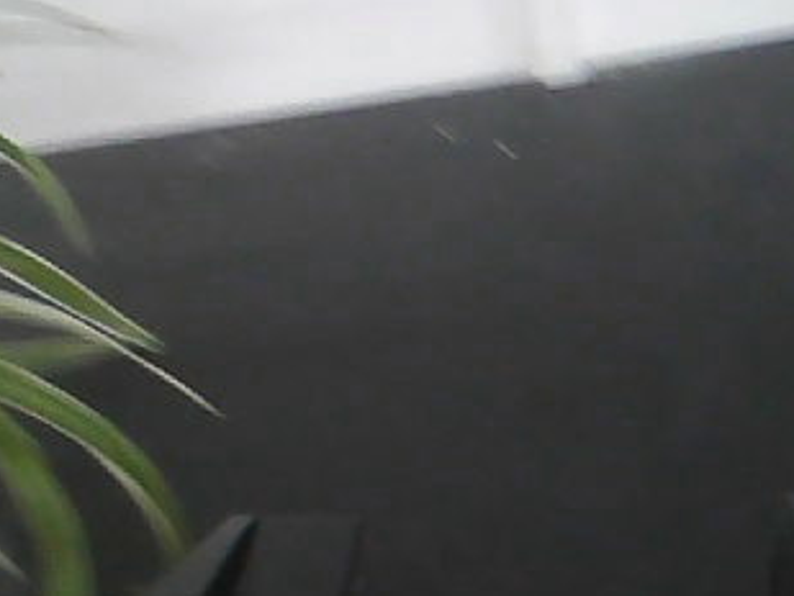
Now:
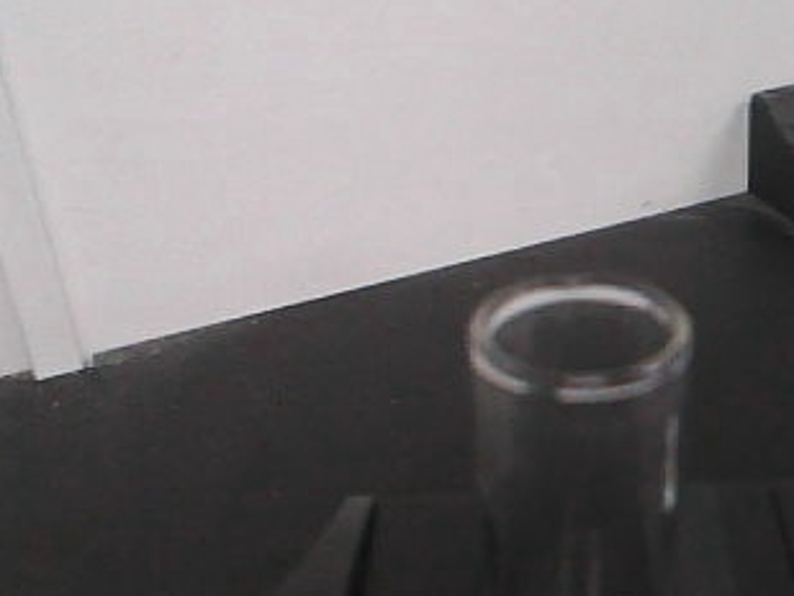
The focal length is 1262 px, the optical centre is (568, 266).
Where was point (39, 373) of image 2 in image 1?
[548, 79]
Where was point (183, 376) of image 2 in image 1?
[675, 91]
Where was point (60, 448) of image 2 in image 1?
[567, 144]
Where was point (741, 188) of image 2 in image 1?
out of view
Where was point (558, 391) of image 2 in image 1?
moved
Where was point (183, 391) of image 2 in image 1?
[675, 105]
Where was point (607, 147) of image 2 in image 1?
out of view
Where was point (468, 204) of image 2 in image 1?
out of view
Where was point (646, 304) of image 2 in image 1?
moved
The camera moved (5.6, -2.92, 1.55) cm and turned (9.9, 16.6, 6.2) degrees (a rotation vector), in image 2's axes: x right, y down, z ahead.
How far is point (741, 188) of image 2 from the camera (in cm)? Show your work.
Match in image 1: out of view, so can't triangulate
Estimated depth ≈ 83.2 cm
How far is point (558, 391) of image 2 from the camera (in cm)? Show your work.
Match in image 1: it moved, so can't triangulate
Estimated depth ≈ 8.5 cm
